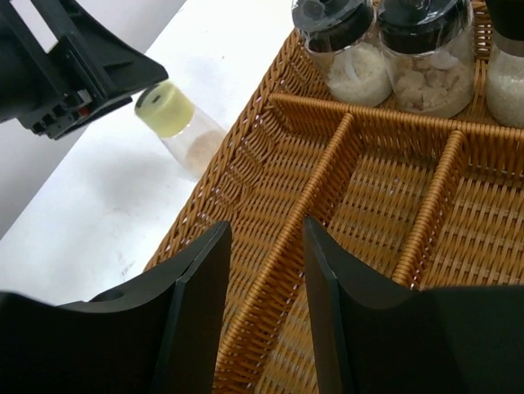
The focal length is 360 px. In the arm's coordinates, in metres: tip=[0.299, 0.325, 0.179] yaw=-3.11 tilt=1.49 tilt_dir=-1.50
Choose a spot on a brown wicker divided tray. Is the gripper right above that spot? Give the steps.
Brown wicker divided tray: at (443, 202)
Spot straight below the gripper: (357, 311)
Gap right in the image ~ 0.076 m
Gap up in the image ~ 0.056 m
Image right, in the arm's axes = (cos(yaw), sin(yaw)) = (cos(-3.11), sin(-3.11)) = (-1.000, -0.032)
Image up, in the arm's axes = (-sin(yaw), cos(yaw)) = (0.032, -1.000)
Move = gap right * image right + gap up * image up = 0.076 * (-1.000, -0.032) + 0.056 * (0.032, -1.000) = (-0.074, -0.058) m
Target = tip + move = (0.299, 0.325) + (-0.074, -0.058) = (0.225, 0.267) m
Length of the move = sqrt((-0.074)**2 + (-0.058)**2) = 0.094 m
Lined up (within 0.02 m)? 0.094 >= 0.02, so no
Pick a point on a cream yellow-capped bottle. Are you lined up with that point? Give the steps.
Cream yellow-capped bottle: at (191, 134)
Spot straight below the gripper: (357, 311)
Gap right in the image ~ -0.143 m
Gap up in the image ~ 0.190 m
Image right, in the arm's axes = (cos(yaw), sin(yaw)) = (cos(-3.11), sin(-3.11)) = (-1.000, -0.032)
Image up, in the arm's axes = (-sin(yaw), cos(yaw)) = (0.032, -1.000)
Move = gap right * image right + gap up * image up = -0.143 * (-1.000, -0.032) + 0.190 * (0.032, -1.000) = (0.149, -0.185) m
Target = tip + move = (0.299, 0.325) + (0.149, -0.185) = (0.448, 0.140) m
Length of the move = sqrt(0.149**2 + (-0.185)**2) = 0.238 m
Lined up (within 0.02 m)? 0.238 >= 0.02, so no
